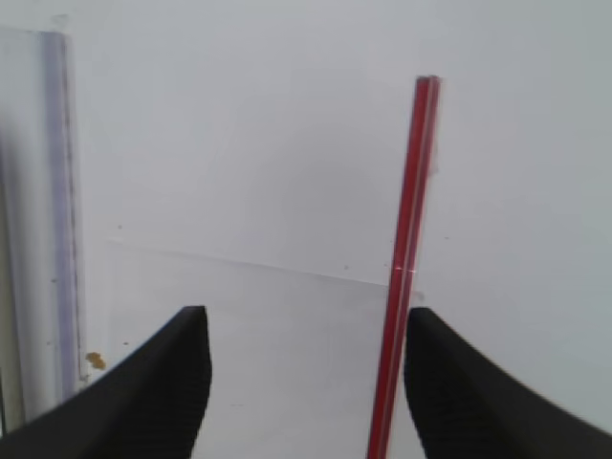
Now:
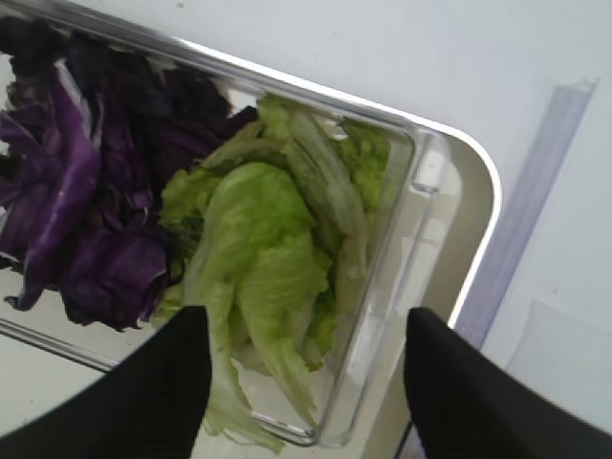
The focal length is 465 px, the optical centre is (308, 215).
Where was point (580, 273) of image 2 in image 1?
[132, 204]
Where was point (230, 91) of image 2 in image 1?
out of view
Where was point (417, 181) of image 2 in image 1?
out of view
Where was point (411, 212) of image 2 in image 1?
out of view
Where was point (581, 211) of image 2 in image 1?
[108, 146]
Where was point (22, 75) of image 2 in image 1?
out of view
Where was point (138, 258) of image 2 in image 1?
out of view
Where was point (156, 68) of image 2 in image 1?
out of view
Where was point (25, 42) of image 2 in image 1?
out of view
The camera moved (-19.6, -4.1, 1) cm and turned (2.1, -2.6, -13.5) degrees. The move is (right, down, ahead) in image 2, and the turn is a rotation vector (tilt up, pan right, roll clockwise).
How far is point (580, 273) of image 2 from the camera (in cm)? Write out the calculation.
Match in image 1: (132, 204)
Lens distortion: small
Corrected for the turn = (132, 204) rotated by (-2.1, 2.6, 13.5) degrees = (161, 183)
Shift in x = 161 - 580 = -419 px
Pixels from centre = 161 - 308 = -147 px
Depth = (focal length * move right - pixels from centre * move ahead) / shift = (465 * (-19.6) - (-147) * 1) / (-419) = (-9114 - (-147)) / (-419) = -8967 / (-419) = 21.4 cm
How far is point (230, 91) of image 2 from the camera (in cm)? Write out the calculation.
Match in image 1: out of view, so can't triangulate
Depth ~ 21.7 cm
